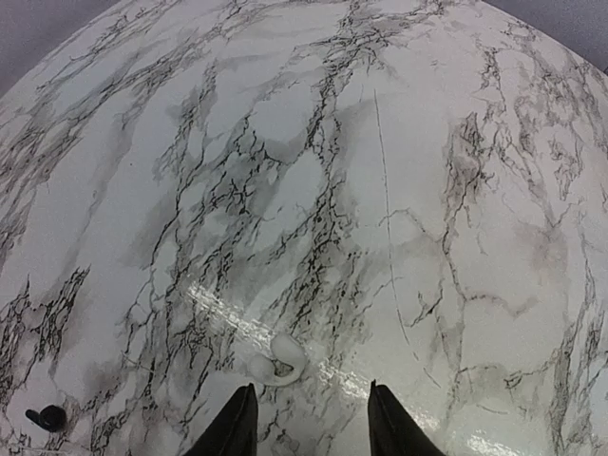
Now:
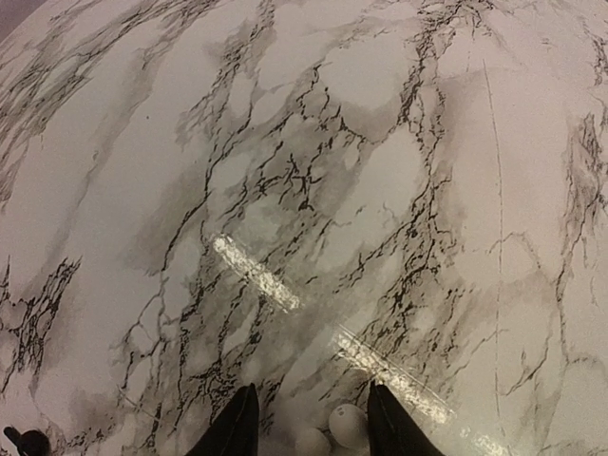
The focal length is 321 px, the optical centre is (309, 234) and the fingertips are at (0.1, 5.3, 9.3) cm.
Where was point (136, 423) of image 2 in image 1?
[136, 378]
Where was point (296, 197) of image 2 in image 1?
[237, 206]
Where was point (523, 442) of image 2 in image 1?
[438, 365]
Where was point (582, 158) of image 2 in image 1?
[463, 147]
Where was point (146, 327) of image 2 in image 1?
[142, 304]
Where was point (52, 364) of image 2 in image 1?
[69, 347]
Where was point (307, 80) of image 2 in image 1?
[240, 127]
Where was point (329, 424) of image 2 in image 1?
[275, 354]
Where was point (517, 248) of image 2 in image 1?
[402, 220]
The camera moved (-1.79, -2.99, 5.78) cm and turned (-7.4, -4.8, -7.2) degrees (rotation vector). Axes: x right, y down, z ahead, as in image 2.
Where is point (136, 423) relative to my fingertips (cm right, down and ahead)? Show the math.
In image 1: (136, 378)
Lens distortion: too large to triangulate
Depth ≈ 10.1 cm
Right of the camera ≈ -7.0 cm
Down from the camera ≈ 7.6 cm
Offset = (right, down, depth) - fingertips = (-7.0, 7.6, 10.1) - (0.1, 5.3, 9.3) = (-7.1, 2.3, 0.8) cm
Between the fingers? no
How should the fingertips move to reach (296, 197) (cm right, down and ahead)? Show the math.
In image 1: (237, 206)
Lens distortion: small
With the camera's turn undone = (237, 206) rotated by (7.4, 4.8, 7.2) degrees = (270, 157)
Disparity in y = 157 - 197 = -40 px
Pixels from centre = 157 - 234 = -77 px
Depth = (focal length · move down - pixels from centre · move ahead) / disparity = (321 · (-2.99) - (-77) · 5.78) / (-40) = (-959.79 - (-445.06)) / (-40) = -514.73 / (-40) = 12.9 cm
Right of the camera = (x - centre x) · depth / focal length = (296 - 309) · 12.9 / 321 = -0.5 cm
Down from the camera = (y - centre y) · depth / focal length = (197 - 234) · 12.9 / 321 = -1.5 cm
Offset = (right, down, depth) - fingertips = (-0.5, -1.5, 12.9) - (0.1, 5.3, 9.3) = (-0.6, -6.8, 3.6) cm
Between the fingers? no
